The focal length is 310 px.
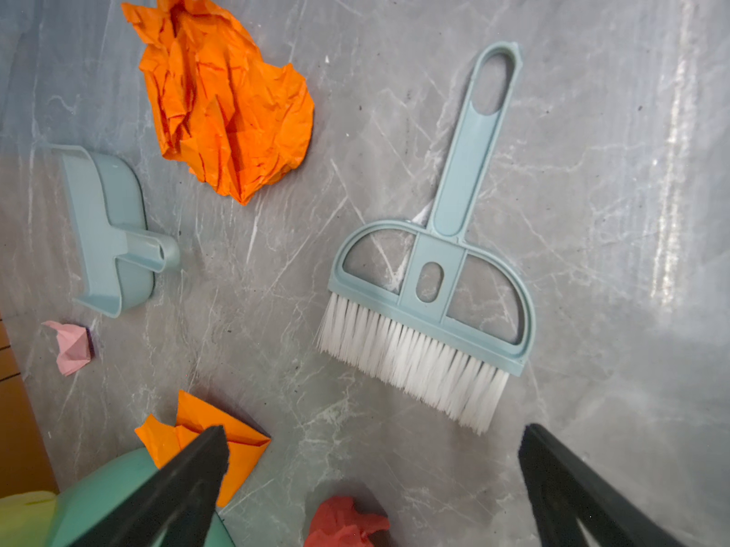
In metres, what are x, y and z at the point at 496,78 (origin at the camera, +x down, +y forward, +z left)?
(-0.079, 0.129, -0.057)

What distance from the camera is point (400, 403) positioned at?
0.610 feet

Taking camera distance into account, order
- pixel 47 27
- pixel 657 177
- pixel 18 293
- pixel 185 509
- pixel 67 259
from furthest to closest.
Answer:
pixel 18 293
pixel 67 259
pixel 47 27
pixel 657 177
pixel 185 509

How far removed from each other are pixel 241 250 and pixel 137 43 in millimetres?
146

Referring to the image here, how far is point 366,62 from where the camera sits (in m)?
0.149

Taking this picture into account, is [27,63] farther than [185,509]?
Yes

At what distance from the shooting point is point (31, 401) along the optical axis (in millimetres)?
422

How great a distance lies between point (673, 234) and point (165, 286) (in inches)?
12.31

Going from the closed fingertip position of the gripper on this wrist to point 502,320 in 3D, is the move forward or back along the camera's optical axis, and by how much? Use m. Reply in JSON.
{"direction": "forward", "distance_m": 0.055}

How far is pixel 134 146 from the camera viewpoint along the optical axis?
9.09 inches

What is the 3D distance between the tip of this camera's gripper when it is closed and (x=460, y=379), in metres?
0.087

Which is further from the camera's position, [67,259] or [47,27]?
[67,259]

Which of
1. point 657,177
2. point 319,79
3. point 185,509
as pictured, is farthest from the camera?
point 319,79

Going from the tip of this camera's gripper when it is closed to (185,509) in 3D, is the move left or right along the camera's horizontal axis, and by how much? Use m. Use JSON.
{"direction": "left", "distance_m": 0.046}

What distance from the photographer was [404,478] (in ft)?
0.647

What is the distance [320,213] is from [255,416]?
0.528 ft

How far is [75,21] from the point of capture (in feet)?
0.744

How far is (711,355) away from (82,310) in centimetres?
46.3

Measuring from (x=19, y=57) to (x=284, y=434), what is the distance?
367 millimetres

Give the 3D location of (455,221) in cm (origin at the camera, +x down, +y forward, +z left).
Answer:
(-2.3, 14.5, -4.3)

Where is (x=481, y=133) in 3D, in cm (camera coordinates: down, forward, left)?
(-5.8, 13.3, -5.1)

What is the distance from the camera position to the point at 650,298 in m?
0.124

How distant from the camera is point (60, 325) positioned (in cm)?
31.7

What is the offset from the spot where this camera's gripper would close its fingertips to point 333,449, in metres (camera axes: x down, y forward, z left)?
(0.065, 0.121, 0.024)

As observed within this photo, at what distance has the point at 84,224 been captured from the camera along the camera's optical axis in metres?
0.275

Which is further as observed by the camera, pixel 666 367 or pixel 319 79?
pixel 319 79

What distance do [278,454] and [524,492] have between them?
0.565ft
